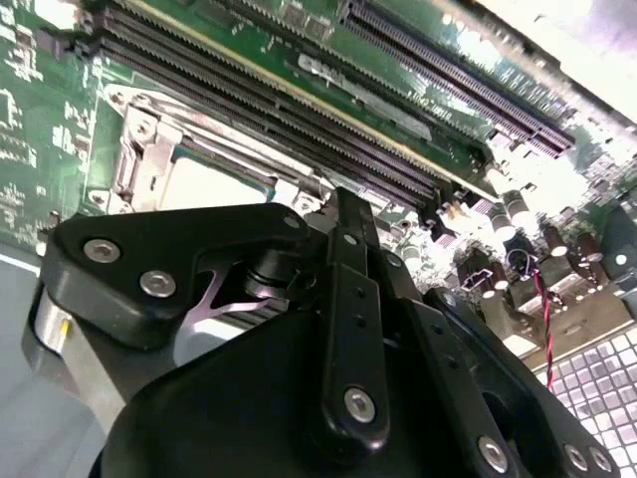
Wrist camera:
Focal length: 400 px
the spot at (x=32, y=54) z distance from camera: 13.8 centimetres
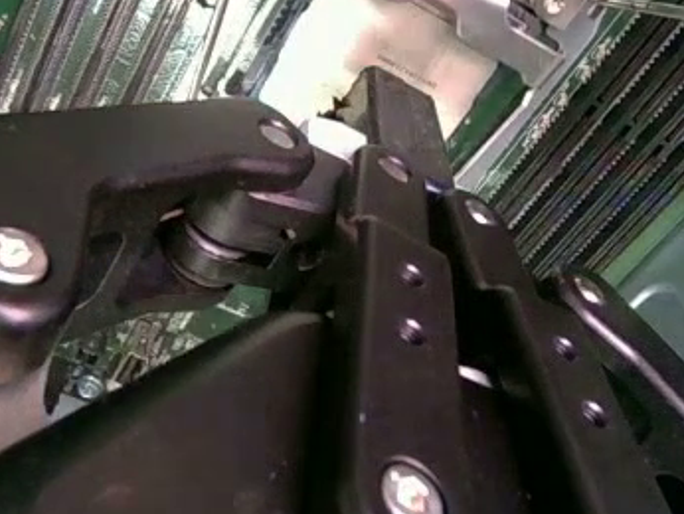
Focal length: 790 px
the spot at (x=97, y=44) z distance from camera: 17.4 centimetres
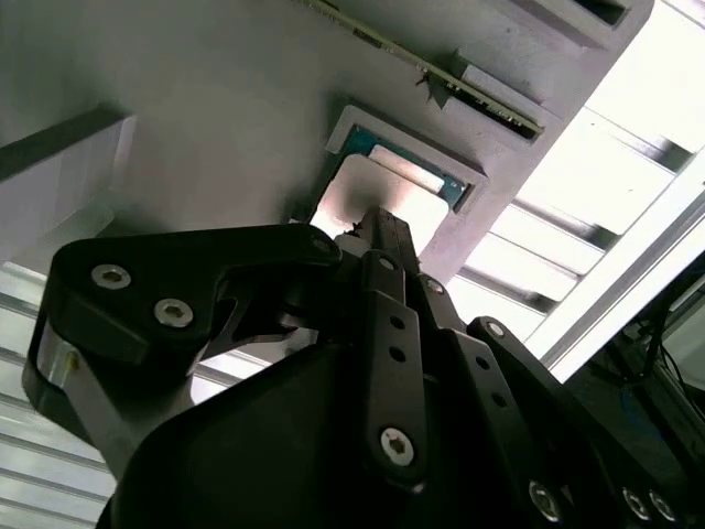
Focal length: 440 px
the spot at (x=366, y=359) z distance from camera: 8.0 centimetres
